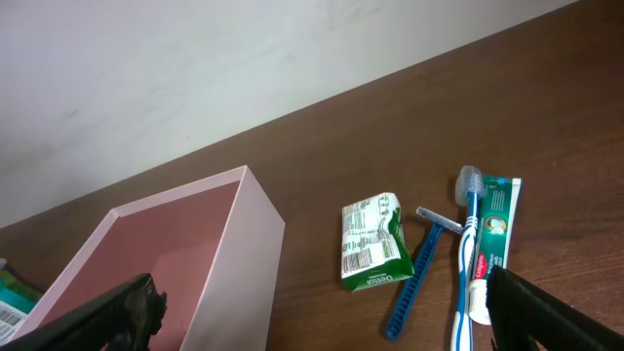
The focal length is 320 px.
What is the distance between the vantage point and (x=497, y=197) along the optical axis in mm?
271

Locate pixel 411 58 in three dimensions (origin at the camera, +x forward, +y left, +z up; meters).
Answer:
(0.572, -0.186, 0.211)

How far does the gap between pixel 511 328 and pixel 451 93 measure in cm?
43.1

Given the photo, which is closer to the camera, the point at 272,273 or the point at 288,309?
the point at 288,309

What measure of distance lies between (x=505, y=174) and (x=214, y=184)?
29.3 centimetres

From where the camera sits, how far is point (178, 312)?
334 millimetres

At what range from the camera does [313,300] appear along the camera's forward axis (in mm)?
282

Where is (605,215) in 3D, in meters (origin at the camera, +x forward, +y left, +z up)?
(0.236, -0.223, -0.031)

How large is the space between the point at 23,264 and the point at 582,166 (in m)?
0.86

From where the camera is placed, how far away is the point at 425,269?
253mm

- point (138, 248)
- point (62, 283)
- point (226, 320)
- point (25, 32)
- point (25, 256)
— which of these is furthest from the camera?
point (25, 256)

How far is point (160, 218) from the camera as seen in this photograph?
380 millimetres

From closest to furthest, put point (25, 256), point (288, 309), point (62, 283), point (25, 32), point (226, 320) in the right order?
point (226, 320) → point (288, 309) → point (62, 283) → point (25, 32) → point (25, 256)

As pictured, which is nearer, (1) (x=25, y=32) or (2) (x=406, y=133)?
(2) (x=406, y=133)

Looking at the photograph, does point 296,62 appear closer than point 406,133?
No

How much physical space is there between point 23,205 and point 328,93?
0.80 m

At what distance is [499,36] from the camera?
52.7 centimetres

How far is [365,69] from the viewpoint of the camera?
58.6 centimetres

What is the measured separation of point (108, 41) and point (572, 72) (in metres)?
0.71

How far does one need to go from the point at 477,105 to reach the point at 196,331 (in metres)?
0.40

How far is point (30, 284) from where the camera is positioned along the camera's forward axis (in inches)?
20.47

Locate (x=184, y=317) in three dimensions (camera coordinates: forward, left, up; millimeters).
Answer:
(325, 129, -148)

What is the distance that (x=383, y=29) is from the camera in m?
0.55
